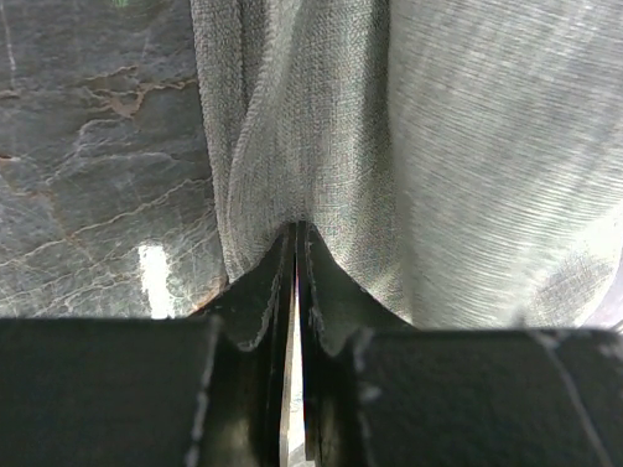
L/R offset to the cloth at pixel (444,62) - Right: 36 mm
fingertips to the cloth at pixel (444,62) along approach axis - 13 mm
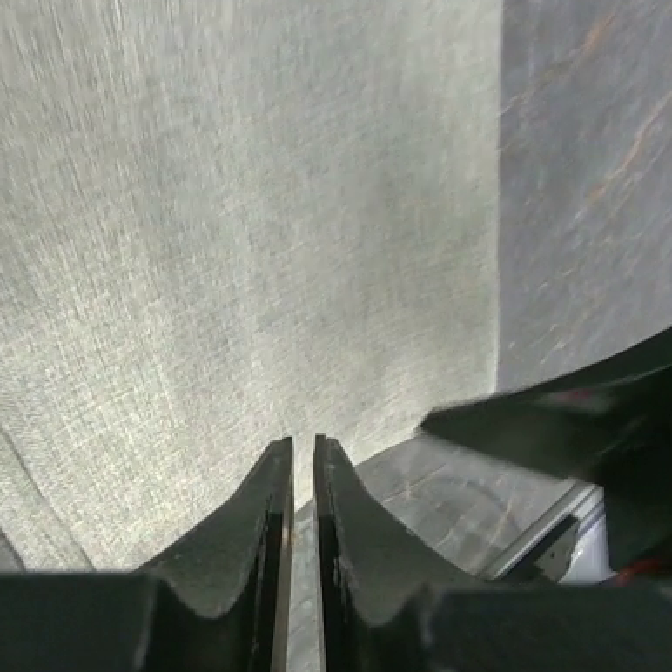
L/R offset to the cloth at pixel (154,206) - Left: 47 mm
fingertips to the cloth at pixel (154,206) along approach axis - 94 mm
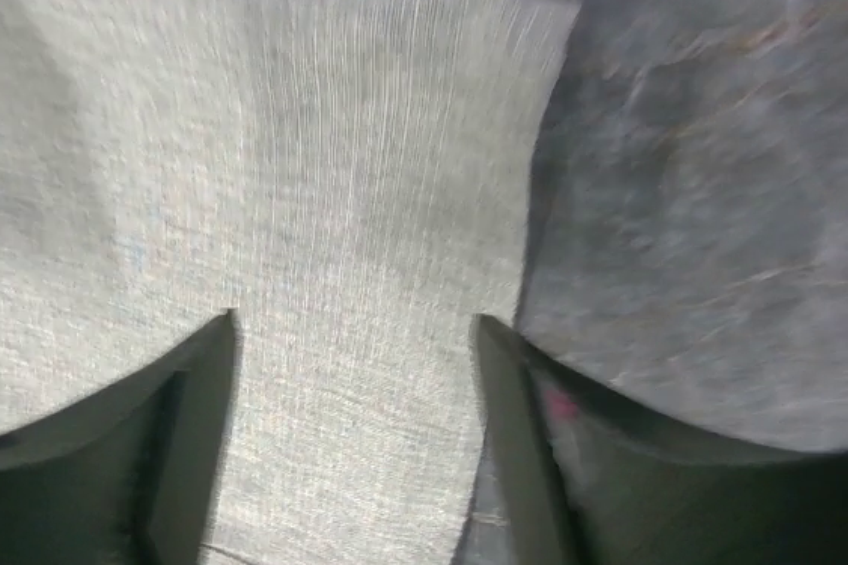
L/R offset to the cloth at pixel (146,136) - Left: 73 mm
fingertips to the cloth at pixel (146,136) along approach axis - 83 mm
